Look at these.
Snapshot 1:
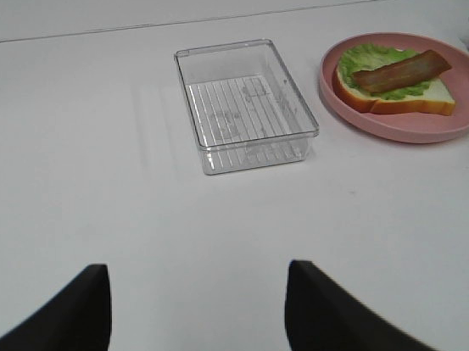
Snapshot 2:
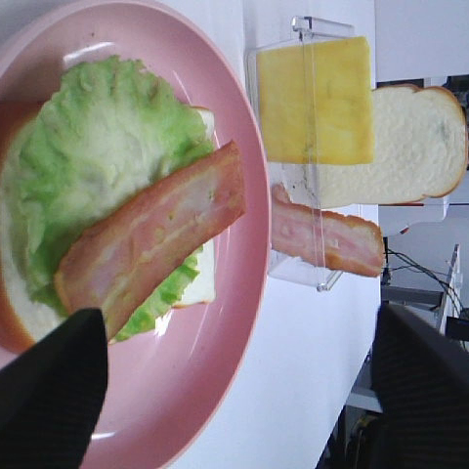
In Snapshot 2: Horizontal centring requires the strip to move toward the right.
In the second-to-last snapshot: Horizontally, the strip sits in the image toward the right.
